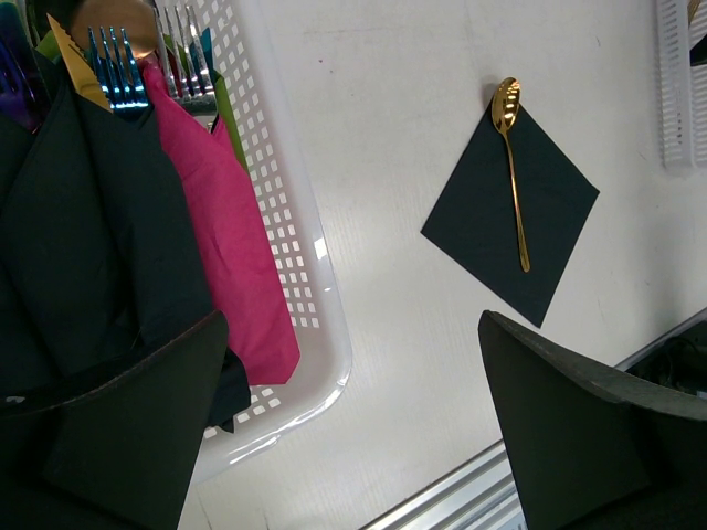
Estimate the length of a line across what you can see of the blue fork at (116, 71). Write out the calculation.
Physical size ≈ 2.1 cm
Edge pixels: (97, 78), (136, 65)
Size in pixels = √((136 − 97)² + (78 − 65)²) = 41 px
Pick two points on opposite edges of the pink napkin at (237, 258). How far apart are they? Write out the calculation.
Physical size ≈ 17.4 cm
Edge pixels: (190, 116), (279, 383)
Size in pixels = √((279 − 190)² + (383 − 116)²) = 281 px
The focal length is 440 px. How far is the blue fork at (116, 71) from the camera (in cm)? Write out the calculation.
Depth = focal length × physical size / size in pixels = 440 × 2.1 / 41 = 22.5 cm
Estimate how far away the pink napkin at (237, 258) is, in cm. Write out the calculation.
Depth = focal length × physical size / size in pixels = 440 × 17.4 / 281 = 27.2 cm
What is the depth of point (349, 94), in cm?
38.7
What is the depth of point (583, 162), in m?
0.533
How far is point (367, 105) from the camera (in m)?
0.395
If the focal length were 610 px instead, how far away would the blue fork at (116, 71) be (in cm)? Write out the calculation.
Depth = focal length × physical size / size in pixels = 610 × 2.1 / 41 = 31.2 cm
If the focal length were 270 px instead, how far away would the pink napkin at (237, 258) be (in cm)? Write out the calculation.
Depth = focal length × physical size / size in pixels = 270 × 17.4 / 281 = 16.7 cm
